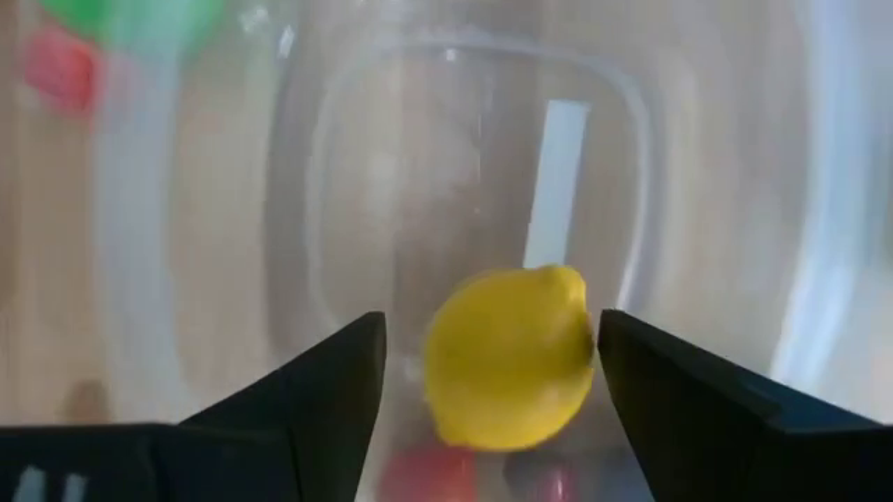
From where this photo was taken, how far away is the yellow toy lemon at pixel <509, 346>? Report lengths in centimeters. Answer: 10.6 cm
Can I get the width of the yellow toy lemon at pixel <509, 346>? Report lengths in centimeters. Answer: 4.1 cm
